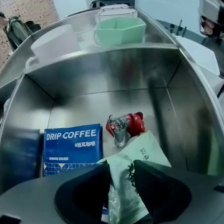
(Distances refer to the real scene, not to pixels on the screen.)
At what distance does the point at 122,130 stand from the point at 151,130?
47 mm

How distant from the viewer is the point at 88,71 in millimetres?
125

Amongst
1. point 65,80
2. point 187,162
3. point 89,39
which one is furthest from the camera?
point 89,39

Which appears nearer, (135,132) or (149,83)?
(135,132)

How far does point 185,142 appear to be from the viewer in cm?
10.0

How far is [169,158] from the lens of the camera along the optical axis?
10.6cm

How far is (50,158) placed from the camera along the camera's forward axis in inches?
4.83

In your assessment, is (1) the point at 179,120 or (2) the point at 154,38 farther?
(2) the point at 154,38

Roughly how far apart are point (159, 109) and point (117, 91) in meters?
0.08

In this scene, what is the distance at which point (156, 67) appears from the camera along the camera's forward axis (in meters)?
0.12

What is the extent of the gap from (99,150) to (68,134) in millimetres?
55

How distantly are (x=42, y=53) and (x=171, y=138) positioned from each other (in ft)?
0.80

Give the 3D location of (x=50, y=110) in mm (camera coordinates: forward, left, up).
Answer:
(170, 122, 3)

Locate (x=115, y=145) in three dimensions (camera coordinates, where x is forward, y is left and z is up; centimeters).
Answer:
(12.4, -0.5, -4.6)

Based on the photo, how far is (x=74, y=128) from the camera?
0.14 meters

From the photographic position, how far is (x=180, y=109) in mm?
111

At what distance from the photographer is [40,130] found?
14.2cm
